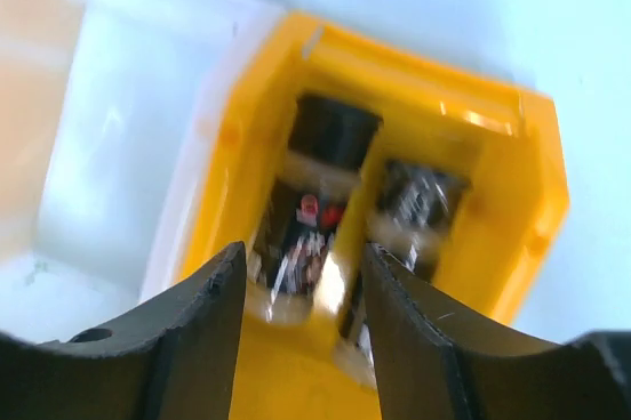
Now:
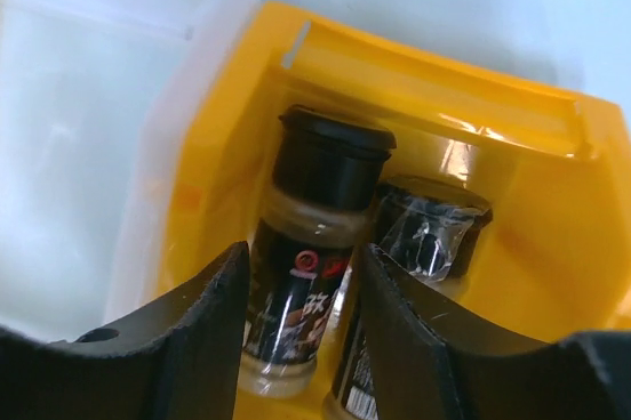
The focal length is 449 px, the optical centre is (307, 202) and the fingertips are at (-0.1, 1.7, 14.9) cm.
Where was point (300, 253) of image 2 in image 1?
[304, 197]
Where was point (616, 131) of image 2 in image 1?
[547, 117]
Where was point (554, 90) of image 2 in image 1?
[504, 86]
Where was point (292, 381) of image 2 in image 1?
[294, 312]
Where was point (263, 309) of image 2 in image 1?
[271, 248]
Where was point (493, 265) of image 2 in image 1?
[462, 223]
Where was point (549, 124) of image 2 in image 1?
[498, 111]
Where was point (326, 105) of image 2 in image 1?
[332, 91]
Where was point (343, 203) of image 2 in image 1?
[342, 163]
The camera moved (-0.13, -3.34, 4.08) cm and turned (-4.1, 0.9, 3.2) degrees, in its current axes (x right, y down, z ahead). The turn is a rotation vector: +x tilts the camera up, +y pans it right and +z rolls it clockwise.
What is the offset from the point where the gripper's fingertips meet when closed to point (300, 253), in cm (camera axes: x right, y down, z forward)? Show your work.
In image 1: (304, 197)
Lens distortion: small
Without the rotation = (304, 197) rotated by (4.1, -0.9, -3.2) degrees = (296, 165)
Disparity in y = 165 - 253 = -88 px
Pixels from centre = 165 - 202 = -37 px
Depth = (focal length * move down - pixels from centre * move ahead) / disparity = (449 * (-3.34) - (-37) * 4.08) / (-88) = (-1499.66 - (-150.96)) / (-88) = -1348.7 / (-88) = 15.3 cm
Right of the camera = (x - centre x) * depth / focal length = (300 - 307) * 15.3 / 449 = -0.2 cm
Down from the camera = (y - centre y) * depth / focal length = (253 - 202) * 15.3 / 449 = 1.7 cm
From the fingertips = (right, down, depth) - fingertips = (-0.2, 1.7, 15.3) - (-0.1, 1.7, 14.9) = (-0.1, 0.0, 0.4) cm
Would the fingertips close on that exact spot? yes
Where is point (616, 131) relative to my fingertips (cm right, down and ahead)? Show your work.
In image 1: (547, 117)
Lens distortion: small
Without the rotation = (547, 117) rotated by (4.1, -0.9, -3.2) degrees = (536, 71)
Disparity in x = 536 - 616 = -80 px
Pixels from centre = 536 - 307 = 229 px
Depth = (focal length * move right - pixels from centre * move ahead) / disparity = (449 * (-0.13) - 229 * 4.08) / (-80) = (-58.37 - 934.32) / (-80) = -992.69 / (-80) = 12.4 cm
Right of the camera ~ 8.7 cm
Down from the camera ~ -2.0 cm
From the fingertips = (right, down, depth) - fingertips = (8.7, -2.0, 12.4) - (-0.1, 1.7, 14.9) = (8.8, -3.7, -2.5) cm
Would the fingertips close on that exact spot? no
